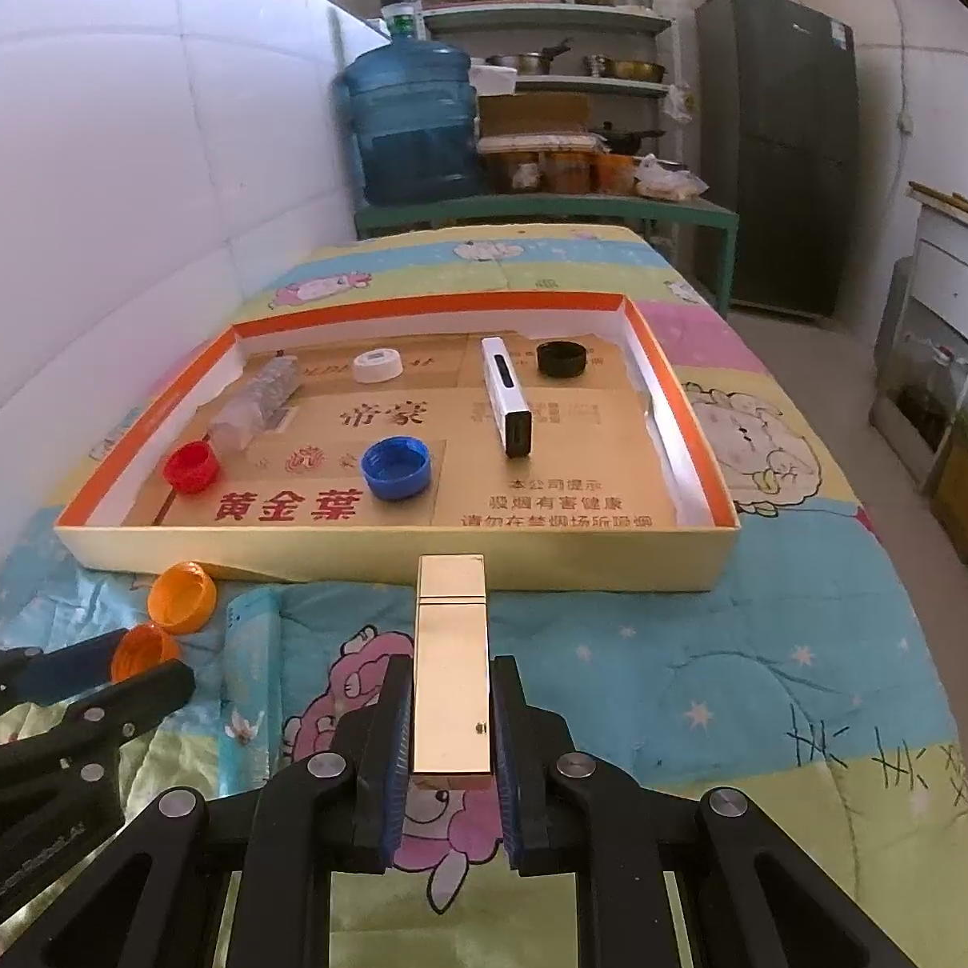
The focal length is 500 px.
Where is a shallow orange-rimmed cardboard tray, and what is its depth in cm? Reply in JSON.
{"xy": [386, 557], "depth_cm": 17.0}
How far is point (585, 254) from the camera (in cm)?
49.4
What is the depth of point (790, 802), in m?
0.110
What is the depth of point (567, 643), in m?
0.160
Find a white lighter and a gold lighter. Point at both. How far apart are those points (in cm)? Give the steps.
White lighter: pixel (506, 394), depth: about 21.9 cm
Gold lighter: pixel (451, 674), depth: about 11.3 cm
Gap in the image plane: about 10.2 cm
Depth gap = 21.9 - 11.3 = 10.6 cm
Total distance = sqrt(gap in the image plane^2 + depth gap^2) = sqrt(10.2^2 + 10.6^2) = 14.7 cm
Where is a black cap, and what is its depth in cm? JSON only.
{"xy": [562, 358], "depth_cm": 28.2}
